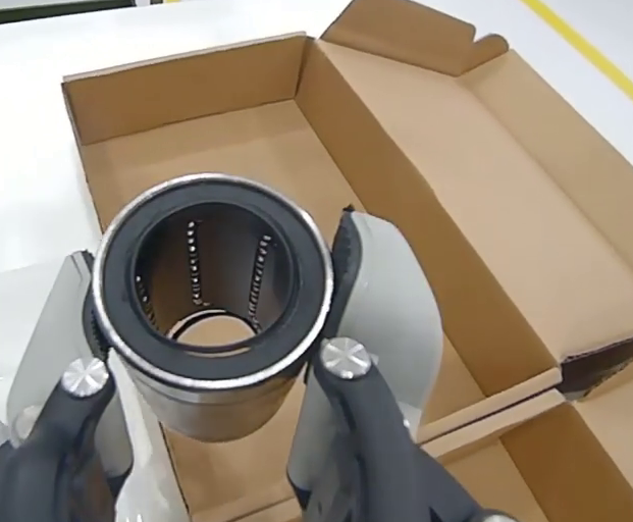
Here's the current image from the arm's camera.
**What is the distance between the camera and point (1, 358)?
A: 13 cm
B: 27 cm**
B

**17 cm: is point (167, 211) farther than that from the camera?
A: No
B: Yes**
A

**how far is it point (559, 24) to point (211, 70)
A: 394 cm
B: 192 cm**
B

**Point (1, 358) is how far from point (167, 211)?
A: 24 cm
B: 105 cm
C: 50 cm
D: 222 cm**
A

